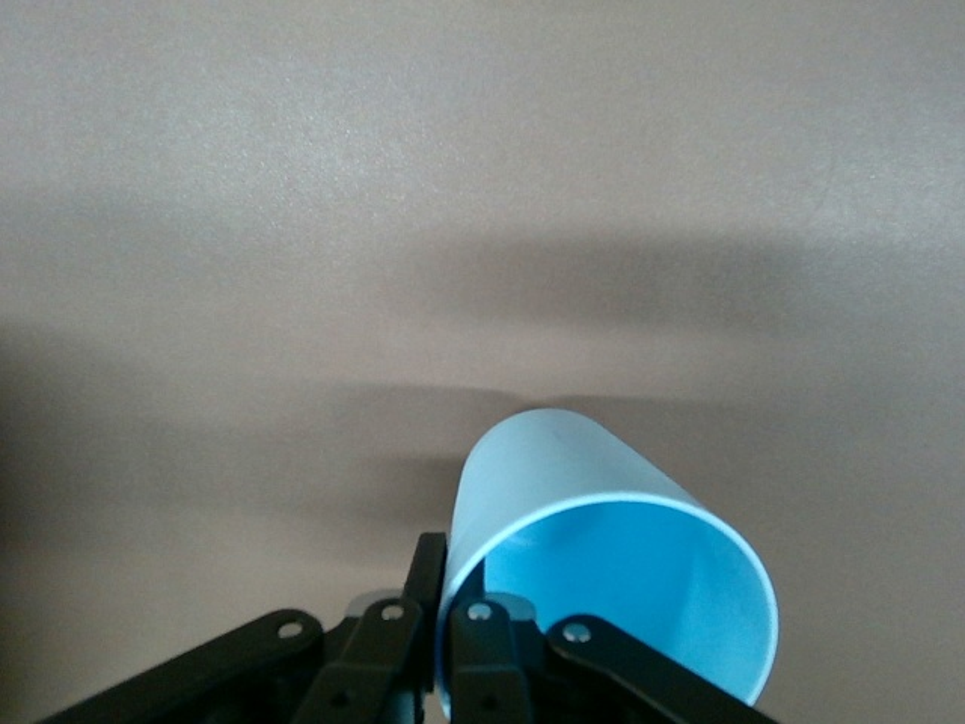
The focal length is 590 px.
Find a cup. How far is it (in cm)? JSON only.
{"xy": [578, 527], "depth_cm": 21.7}
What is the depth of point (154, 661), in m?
0.26
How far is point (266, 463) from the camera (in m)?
0.23
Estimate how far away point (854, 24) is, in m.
0.18
